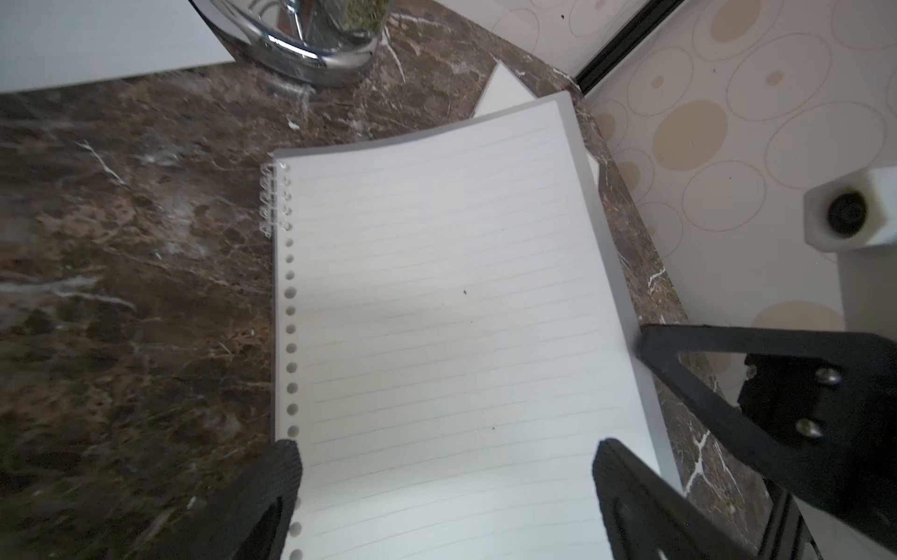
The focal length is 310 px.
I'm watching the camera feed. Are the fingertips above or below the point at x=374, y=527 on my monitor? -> The fingertips appear above the point at x=374, y=527 in the photo.
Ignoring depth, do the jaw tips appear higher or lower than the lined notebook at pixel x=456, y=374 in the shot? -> In the shot, the jaw tips appear lower than the lined notebook at pixel x=456, y=374.
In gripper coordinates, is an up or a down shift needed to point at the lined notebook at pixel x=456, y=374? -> It's down in the gripper's frame.
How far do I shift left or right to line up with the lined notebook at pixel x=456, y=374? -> About 0.6 cm right, I think.
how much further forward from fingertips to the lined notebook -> About 7.3 cm along the axis.
